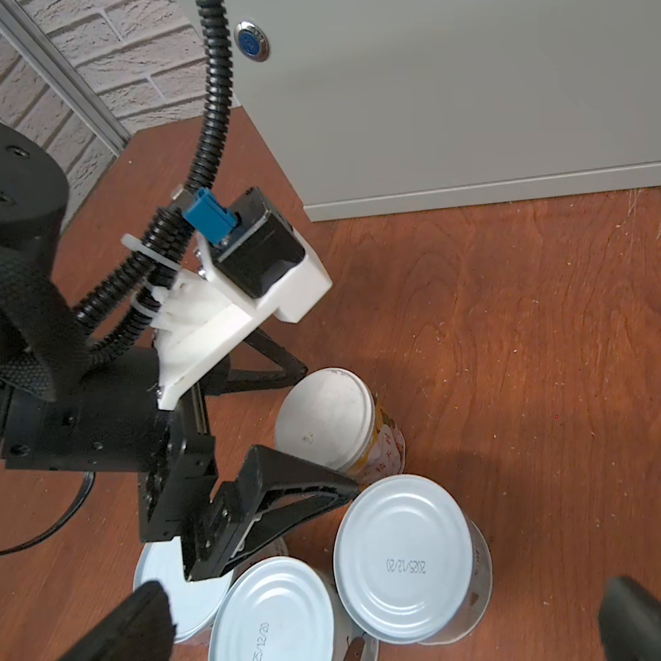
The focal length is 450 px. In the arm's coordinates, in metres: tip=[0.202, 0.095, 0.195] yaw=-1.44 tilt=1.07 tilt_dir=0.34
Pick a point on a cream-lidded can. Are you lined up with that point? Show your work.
Cream-lidded can: pixel (324, 416)
Spot straight below the gripper: (502, 631)
Gap right in the image ≈ -0.082 m
Gap up in the image ≈ 0.105 m
Image right, in the arm's axes = (cos(yaw), sin(yaw)) = (cos(-1.44), sin(-1.44)) = (0.130, -0.991)
Image up, in the arm's axes = (-sin(yaw), cos(yaw)) = (0.991, 0.130)
Move = gap right * image right + gap up * image up = -0.082 * (0.130, -0.991) + 0.105 * (0.991, 0.130) = (0.093, 0.095) m
Goal = tip + move = (0.202, 0.095) + (0.093, 0.095) = (0.295, 0.190) m
Length of the move = sqrt(0.093^2 + 0.095^2) = 0.133 m
Lined up (within 0.02 m)? 0.133 >= 0.02, so no
